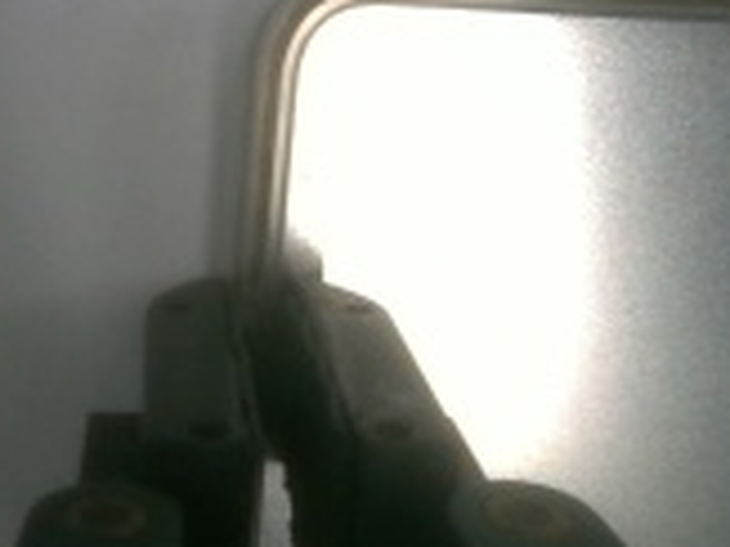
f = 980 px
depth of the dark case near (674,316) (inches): 4.8
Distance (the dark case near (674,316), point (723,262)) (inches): 0.3
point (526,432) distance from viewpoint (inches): 4.7
